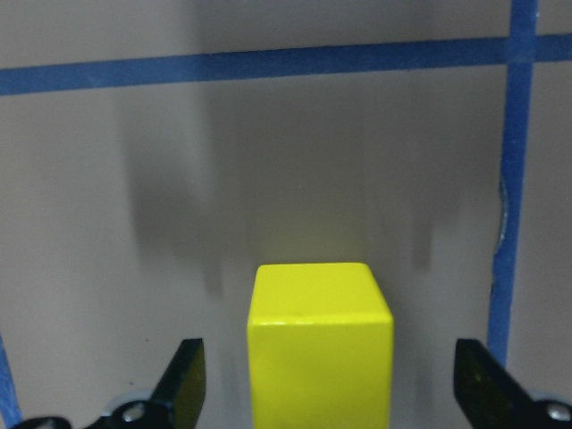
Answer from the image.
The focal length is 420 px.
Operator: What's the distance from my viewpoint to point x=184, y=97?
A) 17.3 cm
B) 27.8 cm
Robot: A
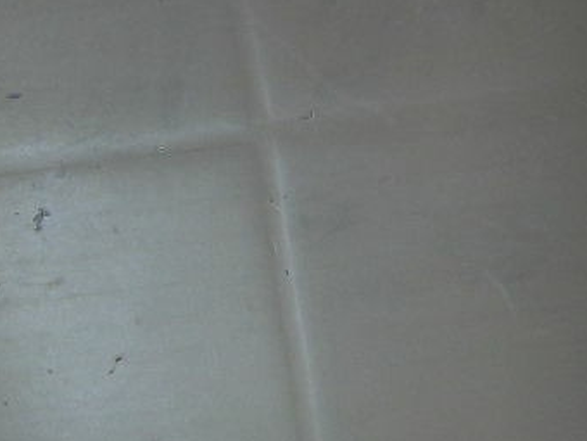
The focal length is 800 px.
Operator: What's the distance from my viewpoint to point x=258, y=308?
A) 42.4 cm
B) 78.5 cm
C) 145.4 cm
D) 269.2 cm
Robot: A
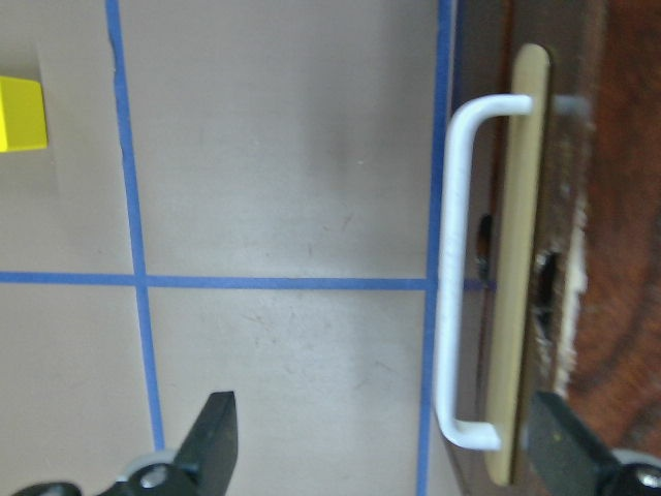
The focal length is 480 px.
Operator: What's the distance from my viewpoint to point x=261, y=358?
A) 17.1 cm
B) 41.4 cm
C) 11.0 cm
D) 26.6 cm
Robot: B
